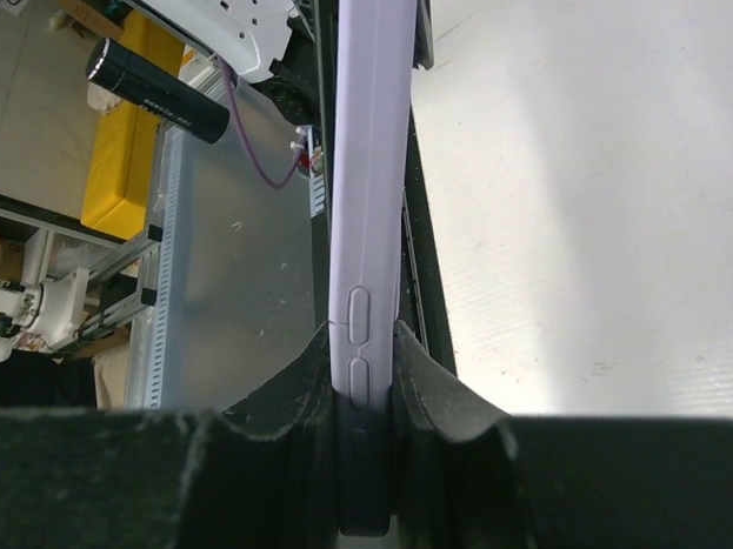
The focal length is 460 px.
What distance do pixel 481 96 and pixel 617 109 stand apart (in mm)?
131

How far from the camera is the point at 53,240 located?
2323 millimetres

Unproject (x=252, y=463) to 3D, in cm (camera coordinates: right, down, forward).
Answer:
(-1.0, 1.7, 4.1)

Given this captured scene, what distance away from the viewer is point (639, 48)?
367 mm

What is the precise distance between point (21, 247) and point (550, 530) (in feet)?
9.714

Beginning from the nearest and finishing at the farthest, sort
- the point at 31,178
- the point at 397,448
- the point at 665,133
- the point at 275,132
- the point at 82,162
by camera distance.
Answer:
1. the point at 397,448
2. the point at 665,133
3. the point at 275,132
4. the point at 31,178
5. the point at 82,162

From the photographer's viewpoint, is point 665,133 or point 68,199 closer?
point 665,133

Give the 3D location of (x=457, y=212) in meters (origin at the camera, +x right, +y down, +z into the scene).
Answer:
(0.086, -0.059, 0.435)

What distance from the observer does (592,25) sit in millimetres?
399

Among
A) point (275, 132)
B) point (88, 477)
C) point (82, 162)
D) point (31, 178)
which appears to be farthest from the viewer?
point (82, 162)

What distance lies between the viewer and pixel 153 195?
2.899ft

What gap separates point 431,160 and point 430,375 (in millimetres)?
406

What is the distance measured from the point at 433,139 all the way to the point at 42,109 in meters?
2.515

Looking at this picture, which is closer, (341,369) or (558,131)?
(341,369)

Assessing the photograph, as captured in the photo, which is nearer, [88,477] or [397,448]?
[88,477]

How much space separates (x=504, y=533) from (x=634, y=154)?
0.387 m

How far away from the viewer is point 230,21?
437mm

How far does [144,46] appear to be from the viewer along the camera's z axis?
229.3 cm

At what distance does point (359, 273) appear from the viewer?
0.276 ft

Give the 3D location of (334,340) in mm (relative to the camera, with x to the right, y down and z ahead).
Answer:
(-6, 13, 88)

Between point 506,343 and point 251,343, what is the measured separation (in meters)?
0.333

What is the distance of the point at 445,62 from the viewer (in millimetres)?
496

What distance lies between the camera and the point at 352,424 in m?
0.090
